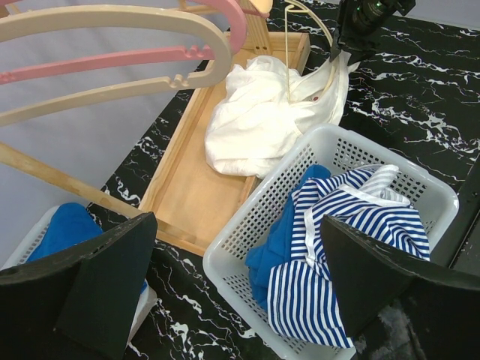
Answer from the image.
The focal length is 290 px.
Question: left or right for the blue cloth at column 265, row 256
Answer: right

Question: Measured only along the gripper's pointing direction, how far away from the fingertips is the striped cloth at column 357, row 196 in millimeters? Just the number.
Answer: 168

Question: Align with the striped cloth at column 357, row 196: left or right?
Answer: right

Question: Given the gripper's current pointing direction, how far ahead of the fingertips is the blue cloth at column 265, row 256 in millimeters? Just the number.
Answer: 131

